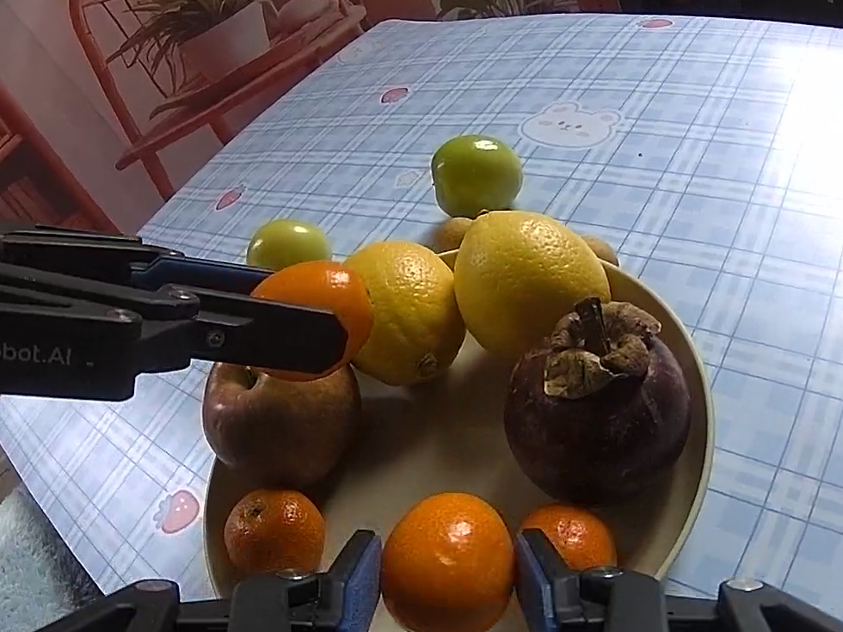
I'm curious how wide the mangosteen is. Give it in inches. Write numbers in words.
two inches
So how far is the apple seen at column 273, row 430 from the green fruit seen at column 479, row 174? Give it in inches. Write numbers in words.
seven inches
